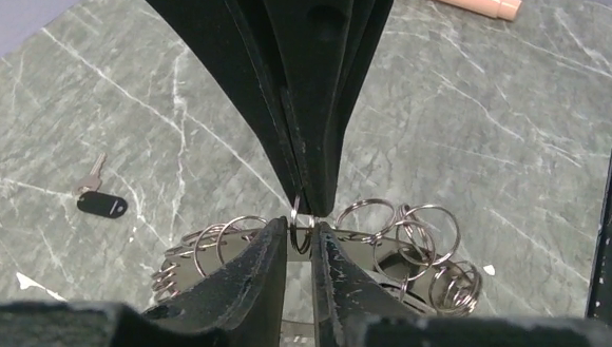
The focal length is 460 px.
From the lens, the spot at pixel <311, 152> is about 13 cm away.
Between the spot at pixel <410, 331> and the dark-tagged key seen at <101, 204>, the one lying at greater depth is the dark-tagged key seen at <101, 204>.
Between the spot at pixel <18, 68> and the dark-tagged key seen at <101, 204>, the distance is 28 cm.
